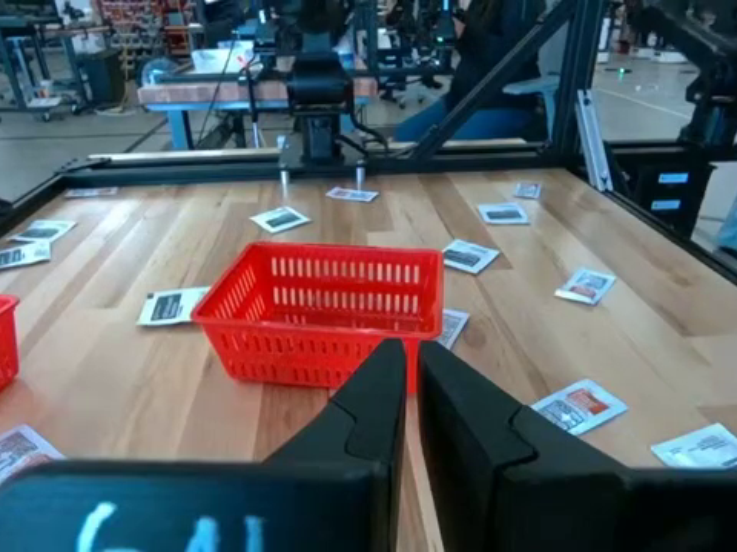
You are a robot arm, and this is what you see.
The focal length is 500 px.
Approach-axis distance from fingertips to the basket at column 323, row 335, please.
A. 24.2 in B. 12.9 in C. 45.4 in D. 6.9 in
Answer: D
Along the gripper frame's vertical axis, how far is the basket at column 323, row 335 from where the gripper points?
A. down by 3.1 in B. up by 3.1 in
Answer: A
